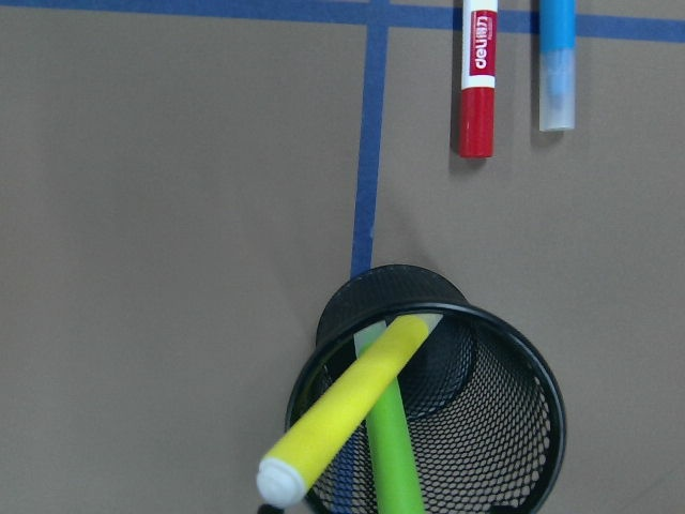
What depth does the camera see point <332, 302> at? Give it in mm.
244 mm
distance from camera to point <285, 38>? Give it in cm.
23.6 cm
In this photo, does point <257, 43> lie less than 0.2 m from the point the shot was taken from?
no
